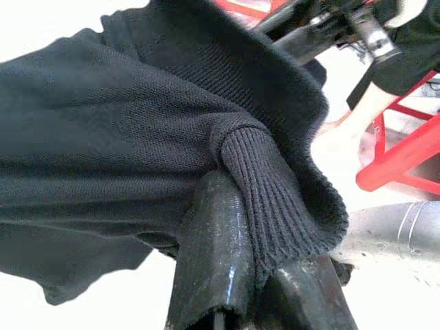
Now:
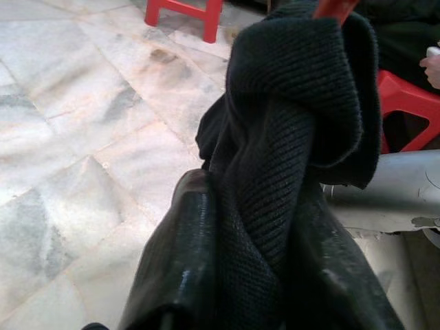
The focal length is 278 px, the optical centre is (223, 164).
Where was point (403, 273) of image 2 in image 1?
out of view
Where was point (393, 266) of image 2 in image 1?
out of view
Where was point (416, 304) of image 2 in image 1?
out of view
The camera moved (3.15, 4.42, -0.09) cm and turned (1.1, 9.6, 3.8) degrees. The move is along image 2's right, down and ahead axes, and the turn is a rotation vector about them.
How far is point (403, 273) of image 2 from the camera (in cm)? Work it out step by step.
Match in image 1: out of view, so can't triangulate
Depth by eye ≈ 101.9 cm
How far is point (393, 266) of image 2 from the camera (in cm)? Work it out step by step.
Match in image 1: out of view, so can't triangulate
Depth by eye ≈ 102.4 cm
